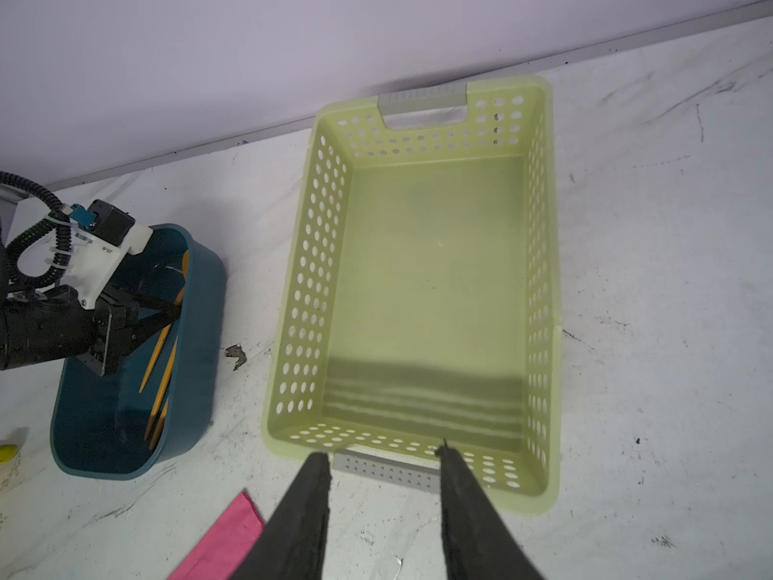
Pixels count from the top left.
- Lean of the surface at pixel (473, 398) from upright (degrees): 89
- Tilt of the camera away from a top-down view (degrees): 21
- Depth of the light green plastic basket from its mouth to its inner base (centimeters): 8
